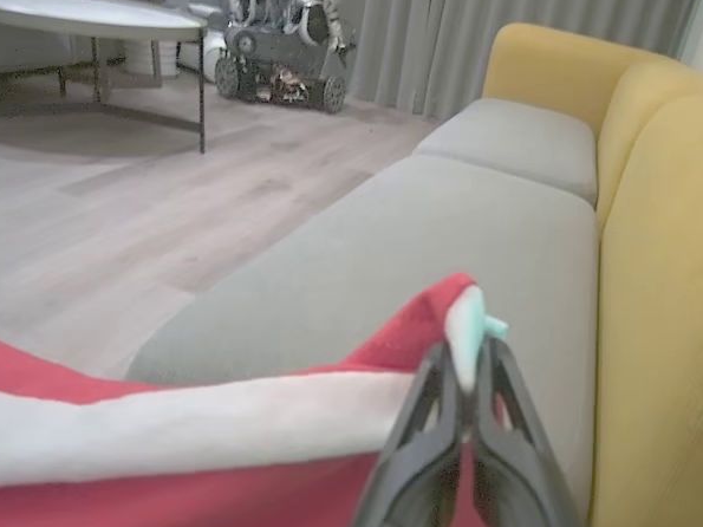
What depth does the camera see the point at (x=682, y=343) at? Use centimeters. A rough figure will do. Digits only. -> 50
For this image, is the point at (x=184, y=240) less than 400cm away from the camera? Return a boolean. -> true
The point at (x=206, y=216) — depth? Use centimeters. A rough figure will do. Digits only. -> 193
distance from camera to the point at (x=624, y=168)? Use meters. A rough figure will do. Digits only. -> 1.37
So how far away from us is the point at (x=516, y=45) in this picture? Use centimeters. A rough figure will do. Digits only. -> 271
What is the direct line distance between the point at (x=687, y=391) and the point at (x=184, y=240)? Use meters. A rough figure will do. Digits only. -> 1.52
